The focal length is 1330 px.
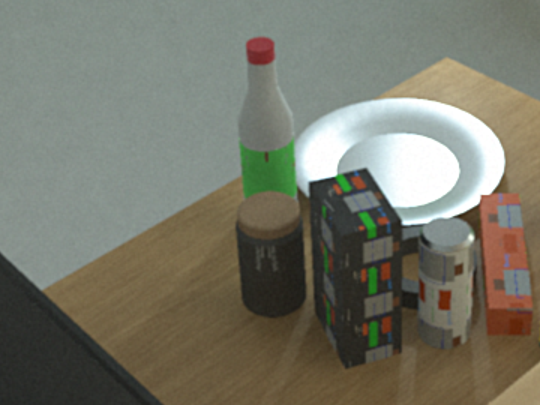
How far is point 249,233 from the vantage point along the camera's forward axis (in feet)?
4.345

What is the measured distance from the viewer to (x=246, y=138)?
1426mm

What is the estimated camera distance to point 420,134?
162.7cm

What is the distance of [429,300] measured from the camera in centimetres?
130.0

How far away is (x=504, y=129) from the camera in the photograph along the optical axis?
1.634m

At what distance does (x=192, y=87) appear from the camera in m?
2.922

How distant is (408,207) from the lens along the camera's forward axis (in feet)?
4.960

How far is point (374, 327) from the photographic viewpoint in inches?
51.23

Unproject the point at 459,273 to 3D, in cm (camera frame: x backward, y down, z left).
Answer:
(-127.3, 6.8, -18.2)

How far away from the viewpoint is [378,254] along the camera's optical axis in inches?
49.10

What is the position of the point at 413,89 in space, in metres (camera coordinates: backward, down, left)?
(-1.718, -0.147, -0.187)
